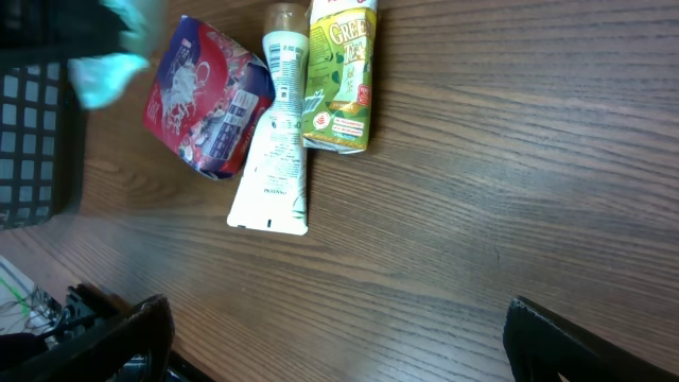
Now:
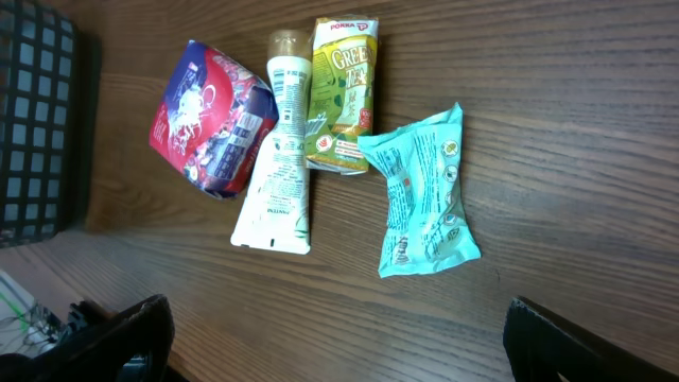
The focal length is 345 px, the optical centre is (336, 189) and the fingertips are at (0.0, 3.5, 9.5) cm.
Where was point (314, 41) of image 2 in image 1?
[311, 15]
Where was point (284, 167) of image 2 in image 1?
[281, 146]
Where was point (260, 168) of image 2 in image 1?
[256, 147]
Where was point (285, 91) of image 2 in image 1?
[282, 68]
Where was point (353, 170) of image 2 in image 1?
[351, 148]
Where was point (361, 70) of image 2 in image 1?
[359, 45]
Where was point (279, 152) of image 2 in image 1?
[276, 130]
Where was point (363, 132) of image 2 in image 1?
[361, 109]
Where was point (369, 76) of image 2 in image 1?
[368, 51]
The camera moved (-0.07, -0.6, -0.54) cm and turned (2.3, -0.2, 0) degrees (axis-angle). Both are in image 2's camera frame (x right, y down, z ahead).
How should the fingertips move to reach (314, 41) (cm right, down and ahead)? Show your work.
In image 1: (311, 15)
Lens distortion: small
Without the rotation = (311, 15) rotated by (-2.3, 0.2, 0) degrees = (313, 32)
Disparity in y = 32 - 41 = -9 px, too small to triangulate
Depth by eye ≈ 30.3 cm
Right of the camera = (x - centre x) · depth / focal length = (314 - 336) · 30.3 / 345 = -1.9 cm
Down from the camera = (y - centre y) · depth / focal length = (41 - 189) · 30.3 / 345 = -13.0 cm
From the fingertips = (right, down, depth) - fingertips = (-1.9, -13.0, 30.3) - (0.0, 3.5, 9.5) = (-1.9, -16.5, 20.8) cm
Between the fingers? no
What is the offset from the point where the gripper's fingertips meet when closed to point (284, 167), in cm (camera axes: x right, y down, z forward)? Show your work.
In image 1: (281, 146)
Lens distortion: small
Without the rotation = (281, 146) rotated by (-2.3, 0.2, 0) degrees = (282, 160)
Disparity in y = 160 - 167 = -7 px, too small to triangulate
Depth by eye ≈ 32.1 cm
Right of the camera = (x - centre x) · depth / focal length = (284 - 336) · 32.1 / 345 = -4.8 cm
Down from the camera = (y - centre y) · depth / focal length = (167 - 189) · 32.1 / 345 = -2.0 cm
From the fingertips = (right, down, depth) - fingertips = (-4.8, -2.0, 32.1) - (0.0, 3.5, 9.5) = (-4.8, -5.5, 22.6) cm
Between the fingers? no
